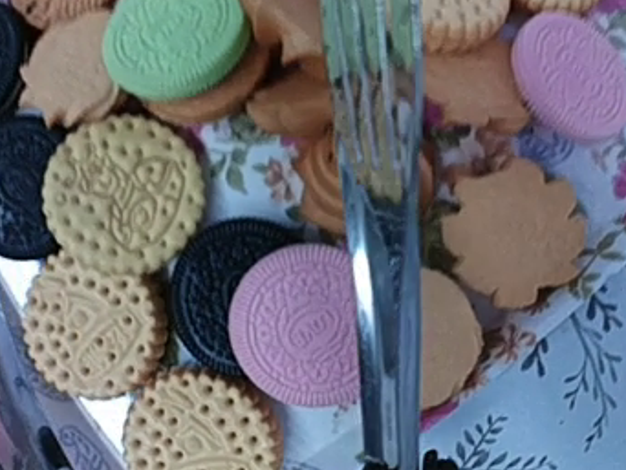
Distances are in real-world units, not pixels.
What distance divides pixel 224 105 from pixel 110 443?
0.112 m

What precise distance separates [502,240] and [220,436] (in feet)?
0.323

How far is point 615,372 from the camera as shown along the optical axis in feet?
0.601

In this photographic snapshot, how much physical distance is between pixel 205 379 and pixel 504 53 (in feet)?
0.427

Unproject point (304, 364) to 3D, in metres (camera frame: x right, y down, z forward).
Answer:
(-0.003, 0.035, 0.166)

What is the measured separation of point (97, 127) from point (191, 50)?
0.129 ft

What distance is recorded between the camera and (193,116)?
17.4 cm

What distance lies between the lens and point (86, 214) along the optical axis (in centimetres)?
17.3

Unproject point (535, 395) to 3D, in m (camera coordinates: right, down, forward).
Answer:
(0.069, 0.052, 0.184)

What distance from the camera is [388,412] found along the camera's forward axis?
0.250 ft

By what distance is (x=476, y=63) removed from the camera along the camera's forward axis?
0.558 feet

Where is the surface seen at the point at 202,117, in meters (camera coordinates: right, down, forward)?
(-0.032, -0.033, 0.175)

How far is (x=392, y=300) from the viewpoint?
0.074 m

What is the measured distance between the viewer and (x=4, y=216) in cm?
18.1

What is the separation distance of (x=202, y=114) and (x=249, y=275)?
4.7cm

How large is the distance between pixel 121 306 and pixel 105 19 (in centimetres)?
8.8

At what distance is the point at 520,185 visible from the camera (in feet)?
0.562

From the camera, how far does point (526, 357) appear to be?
18.5 cm
